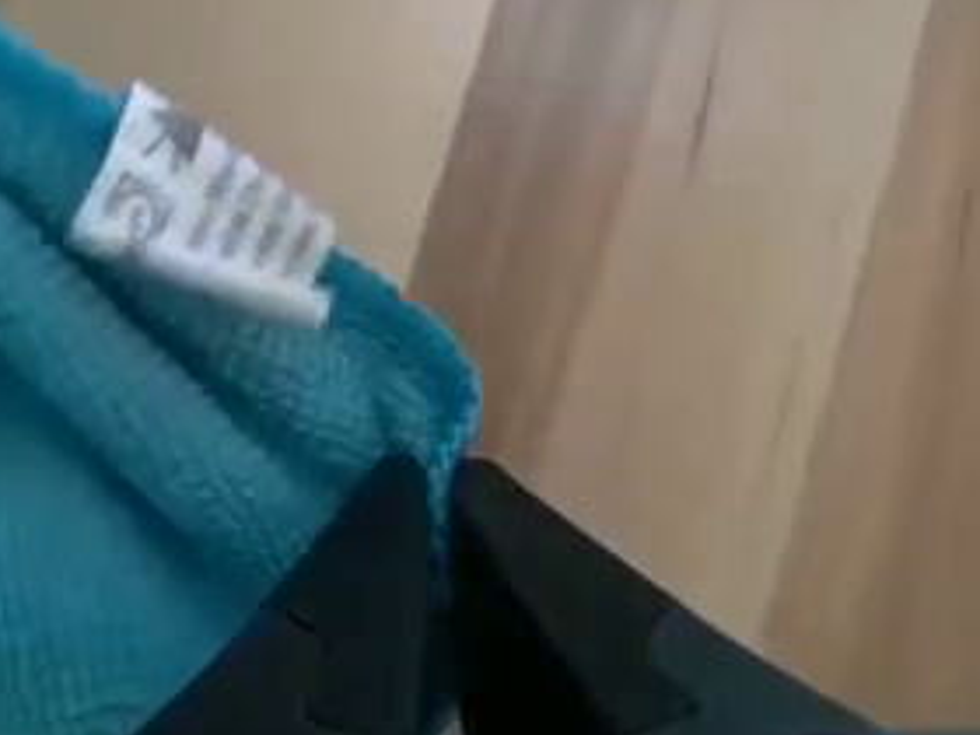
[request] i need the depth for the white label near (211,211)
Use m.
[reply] Its depth is about 0.106 m.
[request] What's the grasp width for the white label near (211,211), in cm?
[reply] 1.4 cm or so.
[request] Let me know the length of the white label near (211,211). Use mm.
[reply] I'd say 23 mm.
